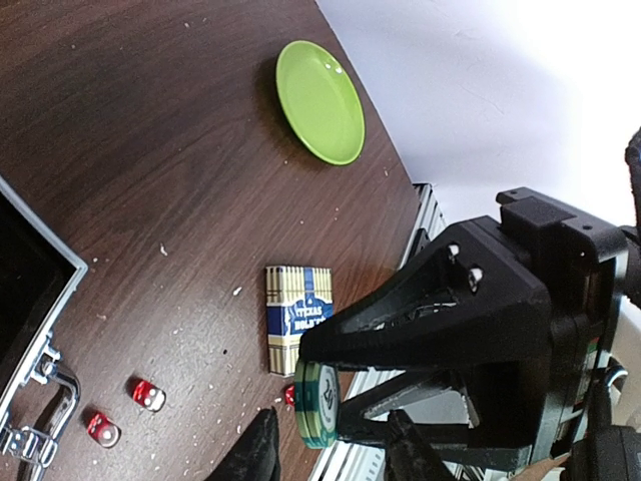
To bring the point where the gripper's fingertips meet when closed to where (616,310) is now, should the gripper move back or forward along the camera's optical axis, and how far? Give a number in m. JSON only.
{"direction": "back", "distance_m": 0.017}

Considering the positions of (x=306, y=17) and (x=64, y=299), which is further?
(x=306, y=17)

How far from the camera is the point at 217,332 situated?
0.779 ft

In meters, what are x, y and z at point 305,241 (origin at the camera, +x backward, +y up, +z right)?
(-0.326, 0.009, -0.022)

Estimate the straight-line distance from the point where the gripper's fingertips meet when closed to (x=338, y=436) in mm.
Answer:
32

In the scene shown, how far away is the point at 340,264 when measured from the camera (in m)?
0.37

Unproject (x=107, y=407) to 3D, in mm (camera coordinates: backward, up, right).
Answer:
(-162, -97, -136)

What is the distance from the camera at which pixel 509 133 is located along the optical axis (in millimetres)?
478

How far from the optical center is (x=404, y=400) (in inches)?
5.29

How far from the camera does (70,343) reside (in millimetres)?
152

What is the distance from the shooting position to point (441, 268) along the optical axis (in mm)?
124

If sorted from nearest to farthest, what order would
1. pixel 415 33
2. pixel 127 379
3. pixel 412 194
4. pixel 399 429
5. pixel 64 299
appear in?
pixel 399 429
pixel 64 299
pixel 127 379
pixel 415 33
pixel 412 194

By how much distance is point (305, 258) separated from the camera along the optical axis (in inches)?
12.74

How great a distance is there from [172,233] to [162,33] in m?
0.17

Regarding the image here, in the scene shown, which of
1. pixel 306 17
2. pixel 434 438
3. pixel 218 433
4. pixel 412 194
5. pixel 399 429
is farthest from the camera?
pixel 412 194

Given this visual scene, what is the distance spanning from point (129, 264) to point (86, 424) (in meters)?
0.11

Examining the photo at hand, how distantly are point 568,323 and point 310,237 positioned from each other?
0.27 m

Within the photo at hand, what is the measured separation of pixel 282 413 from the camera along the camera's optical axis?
0.905 feet

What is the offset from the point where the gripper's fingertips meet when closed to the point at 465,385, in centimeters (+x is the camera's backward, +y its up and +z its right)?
(-3.0, -0.2, 5.4)

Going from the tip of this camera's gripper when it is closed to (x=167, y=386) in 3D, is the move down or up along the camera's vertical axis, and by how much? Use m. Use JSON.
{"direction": "down", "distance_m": 0.039}

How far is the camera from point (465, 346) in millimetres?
84

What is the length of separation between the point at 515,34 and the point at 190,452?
0.60m

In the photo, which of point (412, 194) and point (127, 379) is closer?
point (127, 379)

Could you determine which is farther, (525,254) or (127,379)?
(127,379)

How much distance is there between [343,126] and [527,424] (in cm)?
36.5

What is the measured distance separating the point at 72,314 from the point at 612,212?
0.77 m

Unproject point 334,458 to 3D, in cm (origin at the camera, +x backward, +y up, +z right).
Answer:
(-31.9, -22.6, 0.5)
